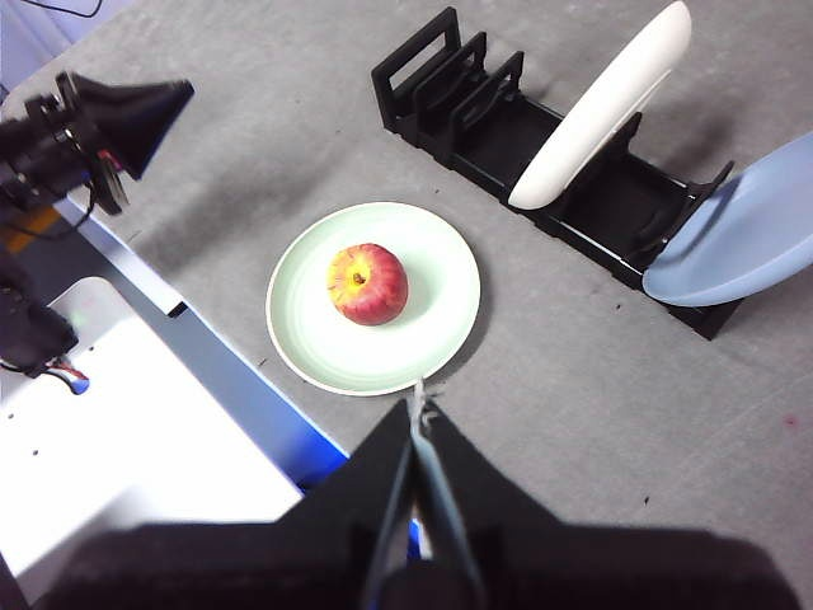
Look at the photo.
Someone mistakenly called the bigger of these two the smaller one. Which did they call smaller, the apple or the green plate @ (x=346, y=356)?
the green plate
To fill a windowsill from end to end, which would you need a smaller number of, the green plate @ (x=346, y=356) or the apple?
the green plate
